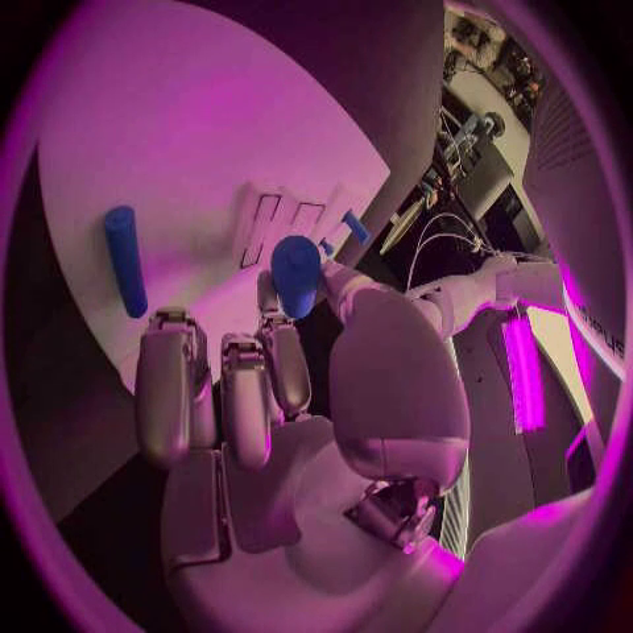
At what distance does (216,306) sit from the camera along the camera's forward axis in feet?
0.539

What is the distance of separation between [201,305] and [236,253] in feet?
0.169

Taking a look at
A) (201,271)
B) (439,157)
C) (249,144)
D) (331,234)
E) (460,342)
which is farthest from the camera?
(460,342)

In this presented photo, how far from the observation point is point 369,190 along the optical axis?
0.842ft

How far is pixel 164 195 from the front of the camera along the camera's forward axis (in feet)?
0.201

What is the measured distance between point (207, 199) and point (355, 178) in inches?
7.14

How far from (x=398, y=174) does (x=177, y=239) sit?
1.373 feet

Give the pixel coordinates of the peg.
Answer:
[296, 276]

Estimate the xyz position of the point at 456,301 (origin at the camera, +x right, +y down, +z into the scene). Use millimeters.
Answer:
(307, -25, 303)

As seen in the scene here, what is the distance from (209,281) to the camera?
0.132m

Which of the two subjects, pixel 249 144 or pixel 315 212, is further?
pixel 315 212

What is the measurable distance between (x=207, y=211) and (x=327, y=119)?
4.00 inches

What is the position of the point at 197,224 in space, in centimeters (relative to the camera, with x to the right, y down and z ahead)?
(-7.0, -4.4, 9.0)

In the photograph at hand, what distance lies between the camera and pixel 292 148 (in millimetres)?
103

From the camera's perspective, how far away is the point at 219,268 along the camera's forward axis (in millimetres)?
132

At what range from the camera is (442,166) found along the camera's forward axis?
508mm

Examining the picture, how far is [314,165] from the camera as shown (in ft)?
0.431

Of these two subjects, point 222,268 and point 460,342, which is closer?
point 222,268
